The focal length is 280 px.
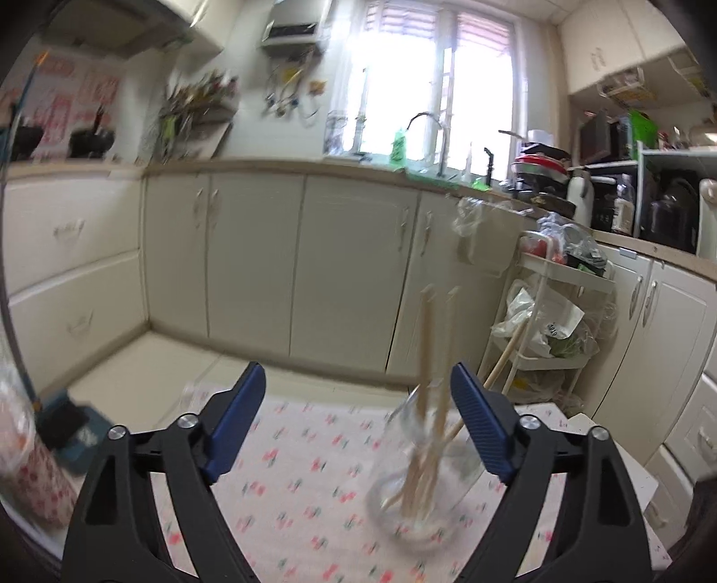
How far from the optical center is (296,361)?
1.051 m

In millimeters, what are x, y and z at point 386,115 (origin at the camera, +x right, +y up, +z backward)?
(175, 1013, -1346)

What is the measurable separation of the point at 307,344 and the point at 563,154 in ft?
4.832

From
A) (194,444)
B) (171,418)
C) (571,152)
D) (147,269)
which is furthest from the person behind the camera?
(571,152)

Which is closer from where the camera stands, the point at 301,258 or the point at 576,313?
the point at 576,313

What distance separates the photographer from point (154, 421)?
0.628 meters

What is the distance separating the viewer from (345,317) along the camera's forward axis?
97.3 centimetres

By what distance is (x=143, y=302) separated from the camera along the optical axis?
1007mm

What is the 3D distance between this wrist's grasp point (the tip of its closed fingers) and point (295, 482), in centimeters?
16.5

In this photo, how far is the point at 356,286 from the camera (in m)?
0.934

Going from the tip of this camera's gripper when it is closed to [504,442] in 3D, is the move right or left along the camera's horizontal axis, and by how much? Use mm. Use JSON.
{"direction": "right", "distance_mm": 44}

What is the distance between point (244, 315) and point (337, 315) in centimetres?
36.4

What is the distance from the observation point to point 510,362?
805 mm

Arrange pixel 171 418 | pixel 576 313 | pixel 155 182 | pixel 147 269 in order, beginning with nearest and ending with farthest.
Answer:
pixel 576 313
pixel 171 418
pixel 155 182
pixel 147 269

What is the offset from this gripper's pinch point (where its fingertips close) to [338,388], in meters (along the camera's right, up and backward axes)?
(-0.070, -0.334, -0.884)

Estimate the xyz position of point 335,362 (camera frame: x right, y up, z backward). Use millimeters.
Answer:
(-79, -269, -1038)

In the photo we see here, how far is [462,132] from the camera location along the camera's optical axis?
4.333 ft

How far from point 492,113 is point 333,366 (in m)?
1.661

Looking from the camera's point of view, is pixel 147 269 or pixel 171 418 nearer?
pixel 171 418

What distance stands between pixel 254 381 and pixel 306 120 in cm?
152.3

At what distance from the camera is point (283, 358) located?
41.46 inches

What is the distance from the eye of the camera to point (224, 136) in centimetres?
128.3

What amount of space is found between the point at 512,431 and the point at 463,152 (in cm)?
163.2

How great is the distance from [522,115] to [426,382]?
1782mm

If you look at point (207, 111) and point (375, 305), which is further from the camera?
point (207, 111)

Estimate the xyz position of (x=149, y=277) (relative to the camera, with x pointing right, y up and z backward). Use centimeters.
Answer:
(-93.4, 6.4, -99.0)

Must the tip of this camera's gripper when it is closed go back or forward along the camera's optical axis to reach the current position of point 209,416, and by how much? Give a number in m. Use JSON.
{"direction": "back", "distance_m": 0.058}
